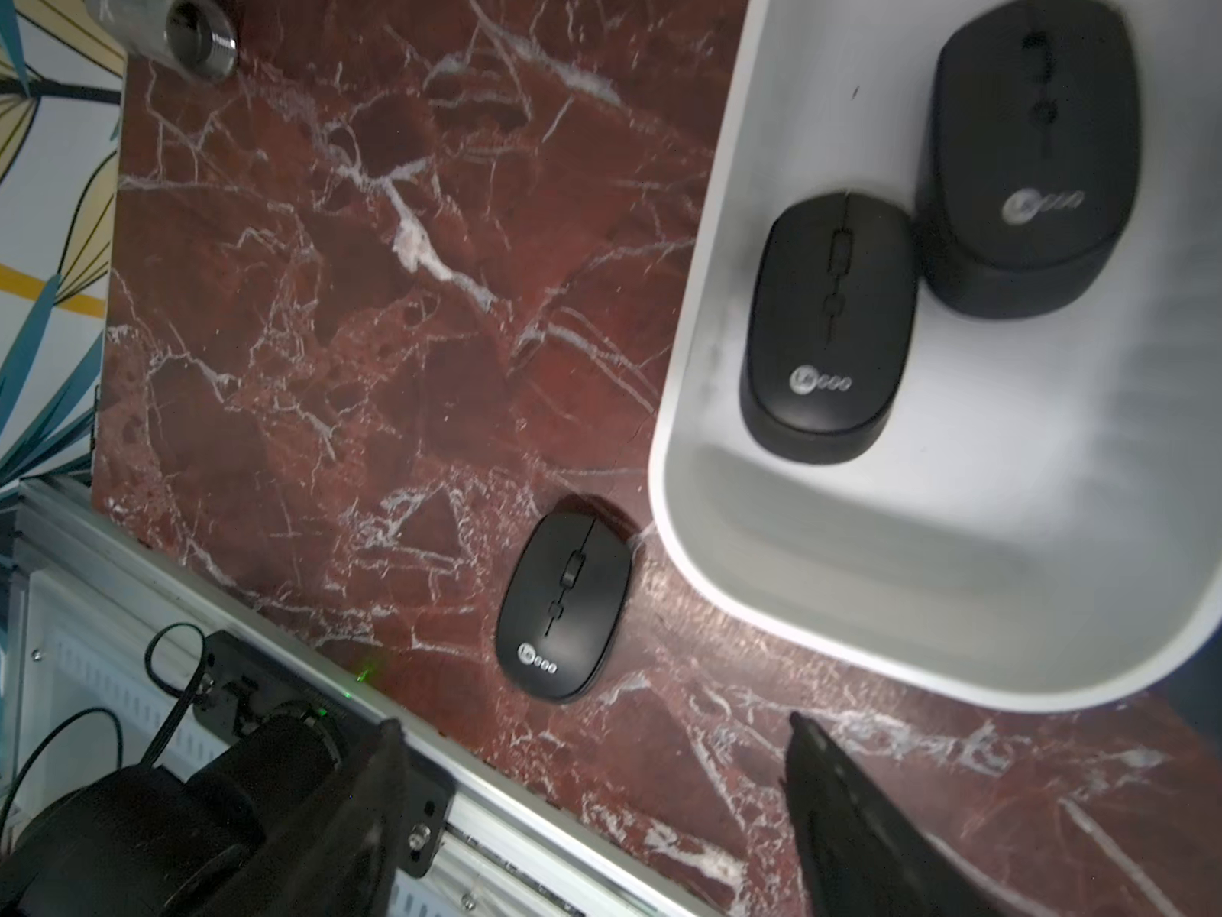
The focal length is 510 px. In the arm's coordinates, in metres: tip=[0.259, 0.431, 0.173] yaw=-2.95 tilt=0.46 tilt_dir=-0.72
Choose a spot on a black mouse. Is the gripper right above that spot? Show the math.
Black mouse: at (572, 575)
Spot straight below the gripper: (676, 574)
Error right in the picture ≈ -0.054 m
Error up in the picture ≈ -0.017 m
Picture right, in the arm's axes = (cos(yaw), sin(yaw)) = (cos(-2.95), sin(-2.95)) = (-0.982, -0.190)
Picture up, in the arm's axes = (-sin(yaw), cos(yaw)) = (0.190, -0.982)
Move = error right × picture right + error up × picture up = -0.054 × (-0.982, -0.190) + (-0.017) × (0.190, -0.982) = (0.050, 0.027) m
Goal = tip + move = (0.259, 0.431) + (0.050, 0.027) = (0.309, 0.458) m
Length of the move = √(0.050² + 0.027²) = 0.057 m
Lined up (within 0.02 m)? 0.057 ≥ 0.02, so no
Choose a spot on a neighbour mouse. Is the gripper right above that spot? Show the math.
Neighbour mouse: at (1030, 173)
Spot straight below the gripper: (676, 574)
Error right in the picture ≈ 0.108 m
Error up in the picture ≈ 0.129 m
Picture right, in the arm's axes = (cos(yaw), sin(yaw)) = (cos(-2.95), sin(-2.95)) = (-0.982, -0.190)
Picture up, in the arm's axes = (-sin(yaw), cos(yaw)) = (0.190, -0.982)
Move = error right × picture right + error up × picture up = 0.108 × (-0.982, -0.190) + 0.129 × (0.190, -0.982) = (-0.082, -0.147) m
Goal = tip + move = (0.259, 0.431) + (-0.082, -0.147) = (0.177, 0.284) m
Length of the move = √((-0.082)² + (-0.147)²) = 0.168 m
Lined up (within 0.02 m)? 0.168 ≥ 0.02, so no
